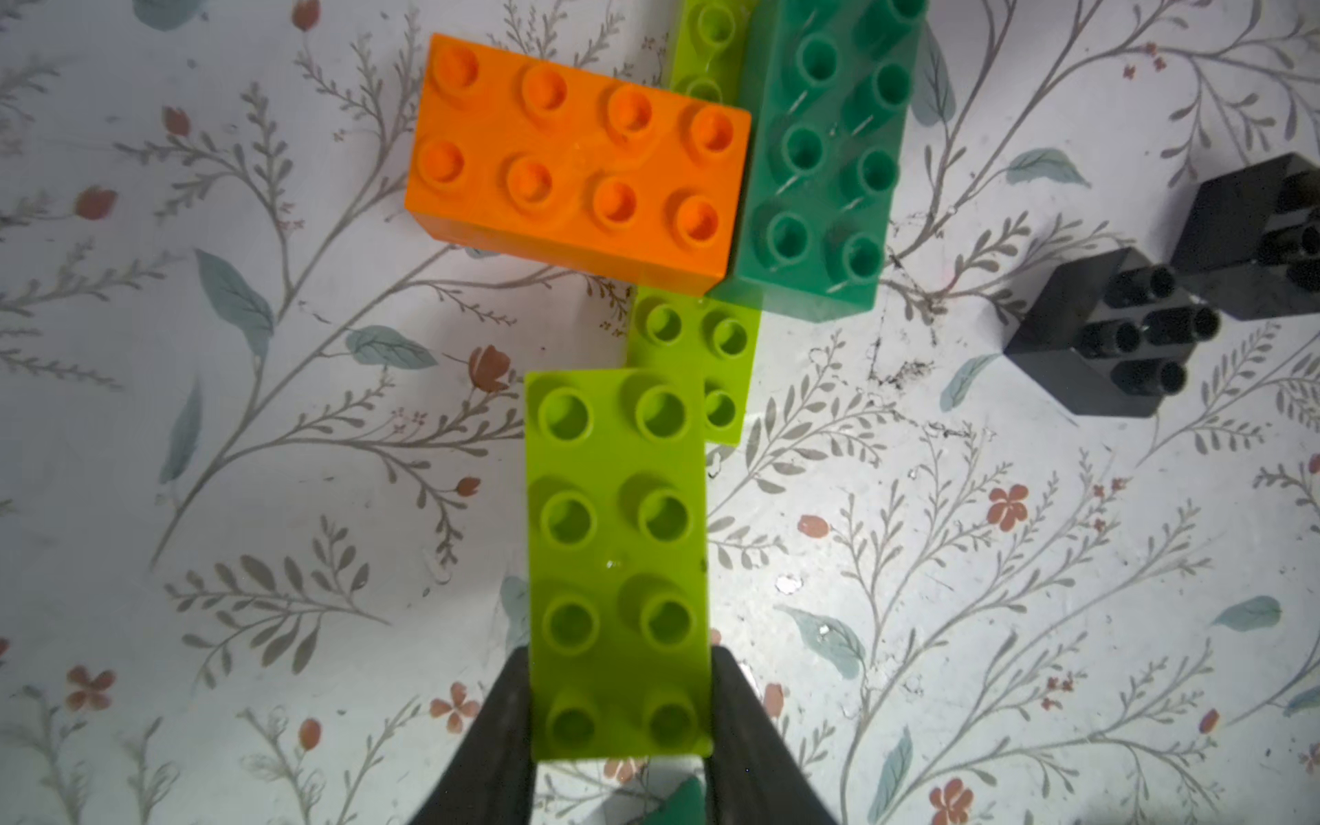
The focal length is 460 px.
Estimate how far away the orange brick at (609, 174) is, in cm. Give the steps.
Actual span ≈ 6.4 cm
Opposite edges: (416, 132), (738, 202)
Span in the image = √((738 − 416)² + (202 − 132)²) = 330 px
Distance from the camera = focal length × actual span ÷ span in the image = 460 × 6.4 ÷ 330 = 8.9 cm
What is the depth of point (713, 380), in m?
0.11
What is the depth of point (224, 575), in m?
0.12
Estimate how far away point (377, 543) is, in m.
0.12
